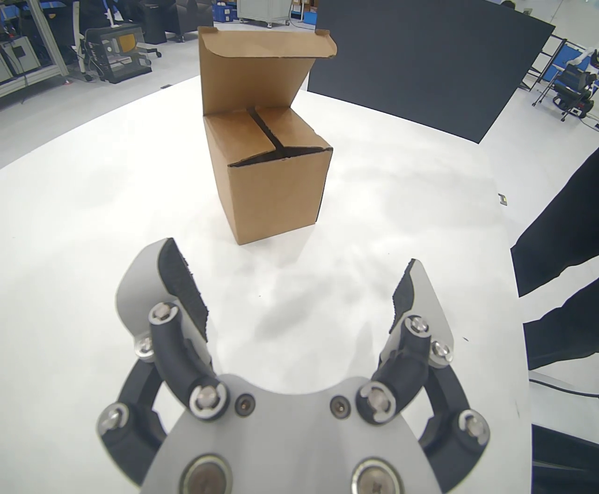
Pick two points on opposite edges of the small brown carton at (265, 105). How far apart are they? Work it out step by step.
Actual size ≈ 14.9 cm
Edge pixels: (262, 239), (267, 30)
Size in the image = sqrt((267 - 262)^2 + (239 - 30)^2) = 209 px
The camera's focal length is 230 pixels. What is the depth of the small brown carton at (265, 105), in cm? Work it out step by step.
Depth = focal length * actual size / size in the image = 230 * 14.9 / 209 = 16.4 cm
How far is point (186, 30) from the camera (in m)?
3.156
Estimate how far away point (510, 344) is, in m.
0.169
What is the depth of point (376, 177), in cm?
29.4
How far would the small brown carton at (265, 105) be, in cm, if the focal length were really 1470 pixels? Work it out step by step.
Depth = focal length * actual size / size in the image = 1470 * 14.9 / 209 = 104.8 cm
